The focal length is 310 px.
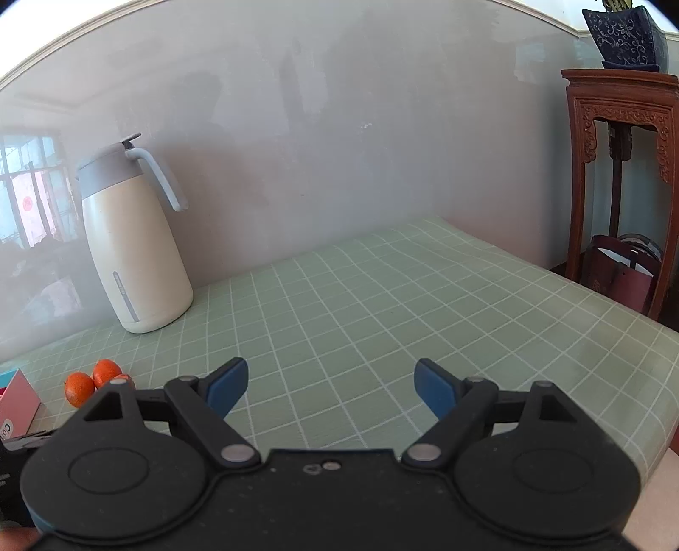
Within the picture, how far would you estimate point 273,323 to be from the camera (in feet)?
1.164

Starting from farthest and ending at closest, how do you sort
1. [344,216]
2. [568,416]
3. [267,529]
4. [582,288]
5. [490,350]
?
[344,216], [582,288], [490,350], [568,416], [267,529]

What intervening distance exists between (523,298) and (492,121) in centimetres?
49.2

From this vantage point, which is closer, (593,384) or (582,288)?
(593,384)

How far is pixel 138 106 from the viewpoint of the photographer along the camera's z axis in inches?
14.54

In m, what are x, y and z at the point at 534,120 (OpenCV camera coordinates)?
(0.510, -0.424, 0.596)

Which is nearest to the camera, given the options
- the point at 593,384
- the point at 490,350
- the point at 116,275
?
the point at 593,384

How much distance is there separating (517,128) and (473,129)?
15.6 cm

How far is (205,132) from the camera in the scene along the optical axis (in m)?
0.425

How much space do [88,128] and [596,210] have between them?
1367mm

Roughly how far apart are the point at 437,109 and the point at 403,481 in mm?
638

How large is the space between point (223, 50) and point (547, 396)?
56.4 cm

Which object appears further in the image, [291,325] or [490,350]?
[291,325]

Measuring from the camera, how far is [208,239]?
48.8 centimetres

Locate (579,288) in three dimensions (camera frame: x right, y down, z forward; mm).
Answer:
(279, 0, 278)

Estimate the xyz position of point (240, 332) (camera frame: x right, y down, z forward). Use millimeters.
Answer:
(-105, 51, 348)

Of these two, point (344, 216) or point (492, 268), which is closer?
point (492, 268)

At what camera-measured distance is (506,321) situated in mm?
269

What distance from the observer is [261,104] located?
435mm

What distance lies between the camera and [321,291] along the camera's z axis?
0.400 m

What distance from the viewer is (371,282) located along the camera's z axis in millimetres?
397

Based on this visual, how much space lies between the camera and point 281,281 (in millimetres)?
447

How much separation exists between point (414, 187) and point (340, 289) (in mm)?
298
